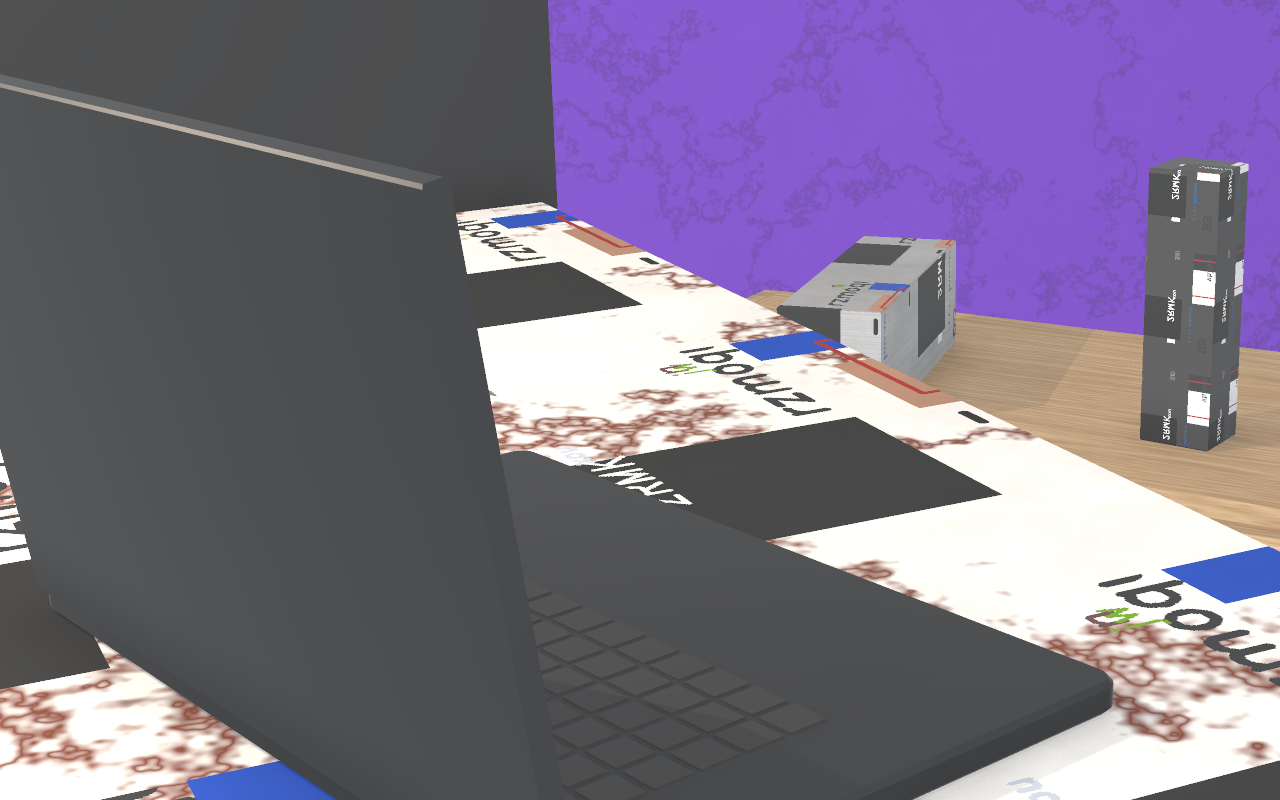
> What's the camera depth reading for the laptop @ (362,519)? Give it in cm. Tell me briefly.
59.8cm.
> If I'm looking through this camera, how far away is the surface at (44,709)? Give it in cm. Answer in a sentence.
It's about 76.1cm away.
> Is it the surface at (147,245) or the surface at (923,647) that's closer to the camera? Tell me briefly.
The surface at (147,245), by the look of it.
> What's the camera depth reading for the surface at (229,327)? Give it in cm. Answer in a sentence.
I'd say 62.3cm.
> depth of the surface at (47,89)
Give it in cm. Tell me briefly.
Around 67.8cm.
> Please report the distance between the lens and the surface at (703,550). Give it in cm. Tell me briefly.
Around 85.6cm.
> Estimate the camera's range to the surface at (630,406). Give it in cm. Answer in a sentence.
I'd say 108.6cm.
